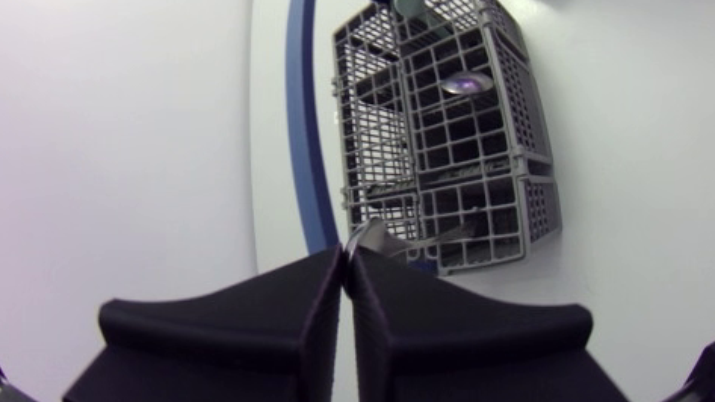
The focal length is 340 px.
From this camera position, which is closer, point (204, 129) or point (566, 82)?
point (566, 82)

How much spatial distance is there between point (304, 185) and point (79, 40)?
2.019 feet

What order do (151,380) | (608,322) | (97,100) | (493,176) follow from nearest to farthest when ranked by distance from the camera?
1. (151,380)
2. (493,176)
3. (608,322)
4. (97,100)

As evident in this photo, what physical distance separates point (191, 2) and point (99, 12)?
0.716 ft

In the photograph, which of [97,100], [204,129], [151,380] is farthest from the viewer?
[204,129]

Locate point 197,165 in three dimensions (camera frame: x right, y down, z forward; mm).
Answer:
(-303, -62, 596)

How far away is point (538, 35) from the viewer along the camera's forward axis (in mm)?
266

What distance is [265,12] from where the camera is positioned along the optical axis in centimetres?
63.7

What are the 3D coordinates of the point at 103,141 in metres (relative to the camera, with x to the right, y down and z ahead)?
(-0.437, -0.091, 0.466)

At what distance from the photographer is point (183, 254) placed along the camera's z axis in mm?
558

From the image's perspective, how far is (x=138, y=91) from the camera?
0.516 m

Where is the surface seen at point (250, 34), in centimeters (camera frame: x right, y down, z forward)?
(-25.2, -38.8, 70.6)

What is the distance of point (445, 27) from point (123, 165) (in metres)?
0.548

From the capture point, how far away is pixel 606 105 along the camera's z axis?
0.228m

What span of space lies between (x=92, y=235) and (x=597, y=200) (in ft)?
2.204

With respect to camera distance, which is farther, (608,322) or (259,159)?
(259,159)

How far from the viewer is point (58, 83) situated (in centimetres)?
39.8

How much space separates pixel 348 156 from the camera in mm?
284

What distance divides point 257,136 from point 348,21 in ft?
1.326

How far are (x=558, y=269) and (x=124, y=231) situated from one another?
0.612m

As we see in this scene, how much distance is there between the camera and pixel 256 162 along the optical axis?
639 mm

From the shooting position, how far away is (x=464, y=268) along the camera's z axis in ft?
0.680

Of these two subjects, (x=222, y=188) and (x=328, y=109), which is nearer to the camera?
(x=328, y=109)
